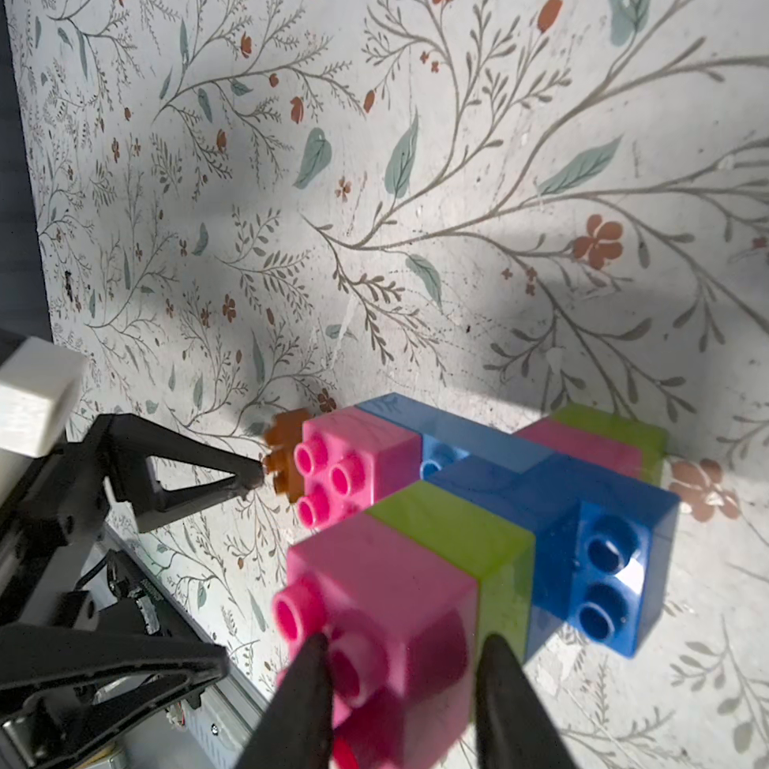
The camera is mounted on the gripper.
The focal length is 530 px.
Does the hand have to go higher or lower in its camera image to point at the pink end brick at pixel (374, 589)? Answer in a sentence.
The answer is up.
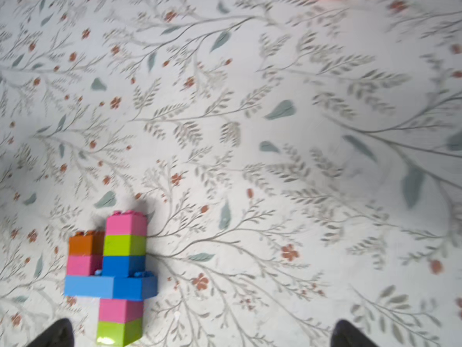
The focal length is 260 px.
Does the hand have to go higher or lower in its camera image to point at the lime-green brick at pixel (118, 334)? Answer in a sentence.
The answer is down.
